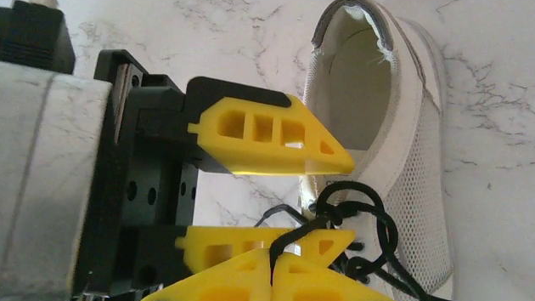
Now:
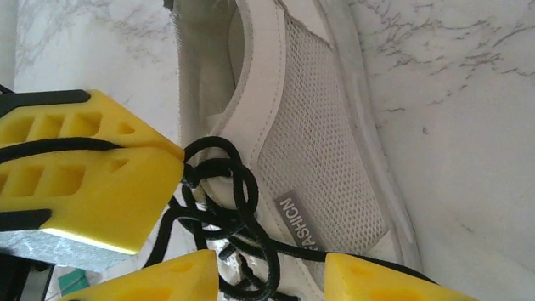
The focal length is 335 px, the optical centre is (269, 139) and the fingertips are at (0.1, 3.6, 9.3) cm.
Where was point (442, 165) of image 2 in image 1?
[496, 217]
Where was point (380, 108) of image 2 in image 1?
[455, 157]
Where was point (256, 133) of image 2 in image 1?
[383, 183]
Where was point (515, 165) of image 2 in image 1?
out of view
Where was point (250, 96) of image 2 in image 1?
[385, 153]
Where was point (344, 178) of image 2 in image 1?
[431, 229]
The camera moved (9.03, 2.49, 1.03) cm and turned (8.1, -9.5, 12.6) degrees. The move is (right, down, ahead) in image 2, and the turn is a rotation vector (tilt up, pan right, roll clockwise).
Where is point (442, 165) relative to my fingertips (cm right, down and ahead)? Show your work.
Match in image 1: (496, 217)
Lens distortion: small
Corrected for the turn = (496, 217) rotated by (-8.1, 9.5, -12.6) degrees = (619, 215)
Disparity in x = 619 − 442 = 177 px
Pixels from centre = 619 − 269 = 350 px
Depth = (focal length × move right − pixels from centre × move ahead) ÷ disparity = (335 × 9.03 − 350 × 1.03) ÷ 177 = (3025.05 − 360.5) ÷ 177 = 2664.55 ÷ 177 = 15.1 cm
Right of the camera = (x − centre x) × depth ÷ focal length = (442 − 269) × 15.1 ÷ 335 = 7.8 cm
Down from the camera = (y − centre y) × depth ÷ focal length = (165 − 139) × 15.1 ÷ 335 = 1.2 cm
Offset = (right, down, depth) − fingertips = (7.8, 1.2, 15.1) − (0.1, 3.6, 9.3) = (7.7, -2.4, 5.8) cm
Between the fingers? no
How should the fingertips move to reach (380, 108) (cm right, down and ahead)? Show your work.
Match in image 1: (455, 157)
Lens distortion: small
Corrected for the turn = (455, 157) rotated by (-8.1, 9.5, -12.6) degrees = (543, 157)
Disparity in x = 543 − 380 = 163 px
Pixels from centre = 543 − 269 = 274 px
Depth = (focal length × move right − pixels from centre × move ahead) ÷ disparity = (335 × 9.03 − 274 × 1.03) ÷ 163 = (3025.05 − 282.22) ÷ 163 = 2742.83 ÷ 163 = 16.8 cm
Right of the camera = (x − centre x) × depth ÷ focal length = (380 − 269) × 16.8 ÷ 335 = 5.6 cm
Down from the camera = (y − centre y) × depth ÷ focal length = (108 − 139) × 16.8 ÷ 335 = -1.6 cm
Offset = (right, down, depth) − fingertips = (5.6, -1.6, 16.8) − (0.1, 3.6, 9.3) = (5.5, -5.2, 7.5) cm
Between the fingers? no
